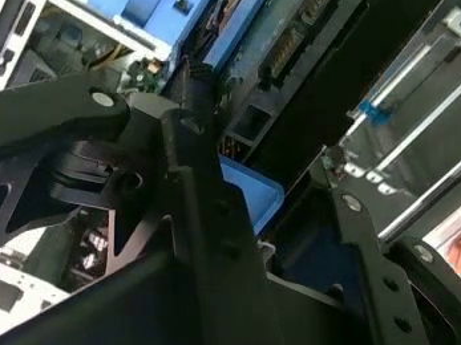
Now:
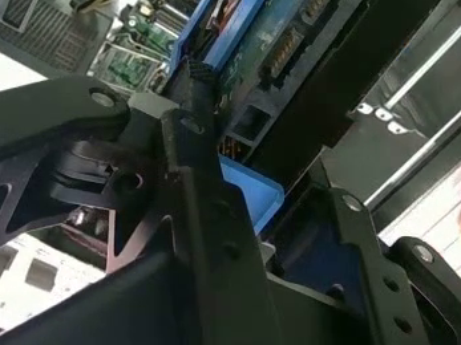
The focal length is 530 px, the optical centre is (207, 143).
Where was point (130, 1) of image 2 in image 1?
[138, 58]
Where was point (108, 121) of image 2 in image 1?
on the gripper
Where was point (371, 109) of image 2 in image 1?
[362, 172]
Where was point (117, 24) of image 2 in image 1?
[125, 77]
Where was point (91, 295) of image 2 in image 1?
on the gripper
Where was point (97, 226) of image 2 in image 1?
hidden
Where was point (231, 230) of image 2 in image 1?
on the gripper
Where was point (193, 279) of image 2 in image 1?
on the gripper
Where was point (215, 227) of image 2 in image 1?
on the gripper
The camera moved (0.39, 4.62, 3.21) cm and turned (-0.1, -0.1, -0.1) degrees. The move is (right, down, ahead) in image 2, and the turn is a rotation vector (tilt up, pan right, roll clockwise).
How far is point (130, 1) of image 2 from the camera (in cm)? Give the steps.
In image 1: (138, 58)
Lens distortion: small
Without the rotation = (138, 58) rotated by (0.1, 0.1, 0.1) degrees = (139, 57)
Disparity in y = 57 − 1 = 56 px
Pixels from centre = 57 − 143 = -86 px
Depth = (focal length × move down − pixels from centre × move ahead) / disparity = (530 × 4.62 − (-86) × 3.21) / 56 = (2448.6 − (-276.06)) / 56 = 2724.66 / 56 = 48.7 cm
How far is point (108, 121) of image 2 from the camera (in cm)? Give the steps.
In image 1: it moves with the camera, so can't triangulate
Depth ≈ 10.2 cm
